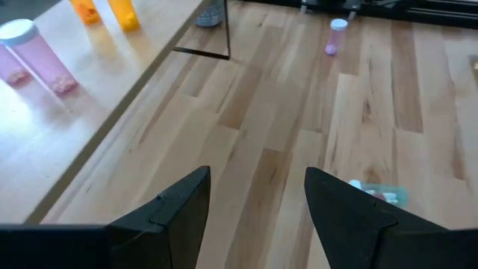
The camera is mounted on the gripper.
- What left-right and up-down translation of the end effector aligns it with the orange bottle at <85, 10>, leaving depth alone?
- left 19.7 cm, up 9.9 cm
- Question for the scene: gripper goes 10 cm ahead in its facing direction — is the orange bottle at <85, 10> still beyond it? (yes/no)
- yes
